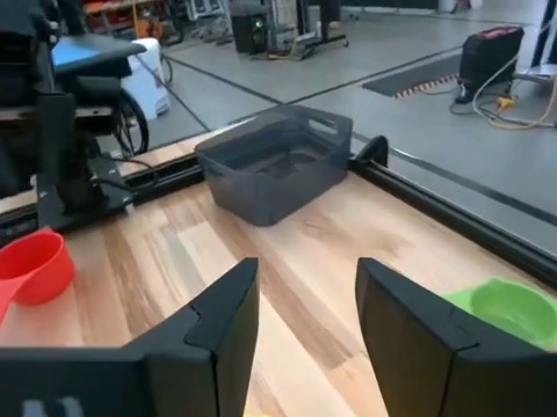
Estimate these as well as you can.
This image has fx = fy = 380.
Seen from the camera, of the surface at (156,214) and the surface at (143,28) the further one is the surface at (143,28).
Judging by eye, the surface at (334,93) is 377 cm from the camera.
Along the optical axis, the surface at (58,194) is offset behind the surface at (393,243) by 9 cm.
The distance from the surface at (393,243) to the surface at (131,166) is 46 cm.
The surface at (131,166) and the surface at (411,304) differ in depth, and the closer of them is the surface at (411,304).
